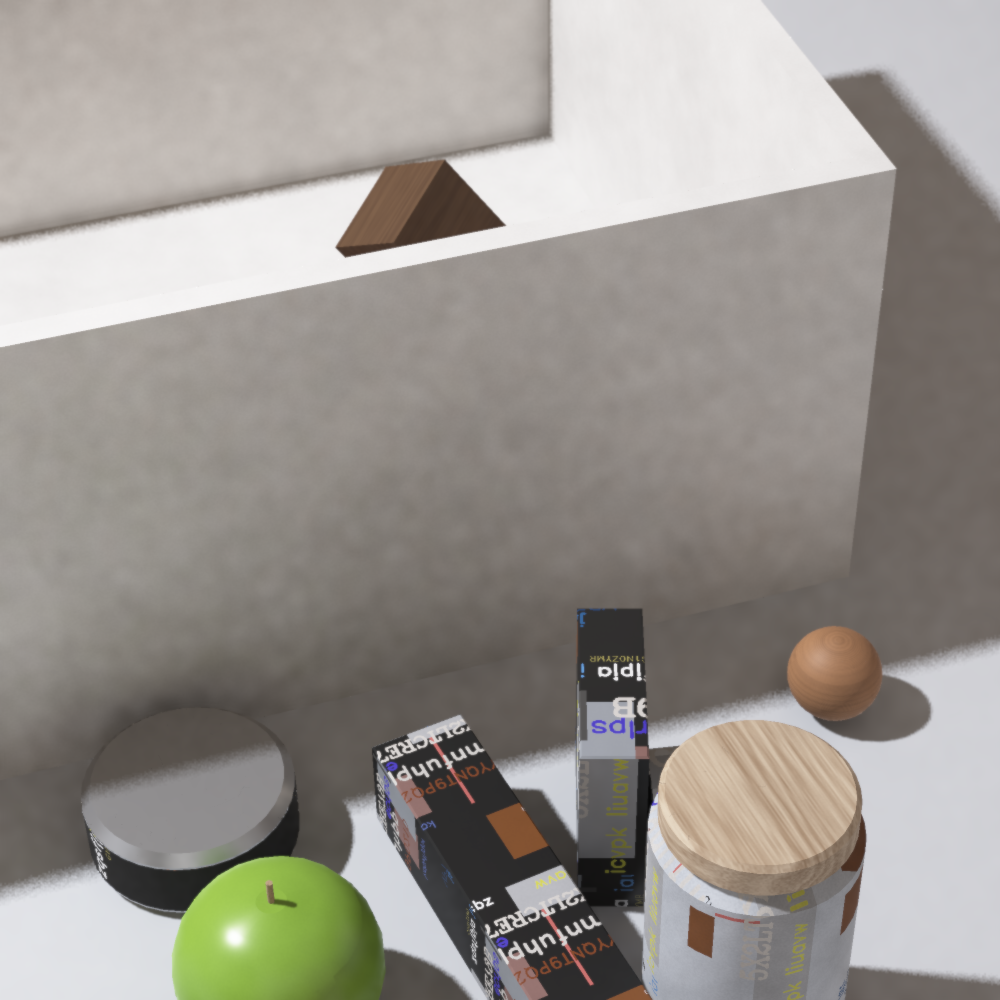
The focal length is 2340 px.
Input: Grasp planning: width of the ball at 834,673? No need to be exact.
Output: Maybe 4 centimeters.
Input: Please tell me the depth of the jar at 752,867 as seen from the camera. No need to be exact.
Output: Roughly 76 centimeters.
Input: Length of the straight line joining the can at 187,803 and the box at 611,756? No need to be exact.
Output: About 17 centimeters, straight-line.
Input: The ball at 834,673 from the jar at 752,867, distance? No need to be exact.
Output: Best guess: 22 centimeters.
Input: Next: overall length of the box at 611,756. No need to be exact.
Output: Best guess, 12 centimeters.
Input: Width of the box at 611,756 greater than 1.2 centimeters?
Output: Yes
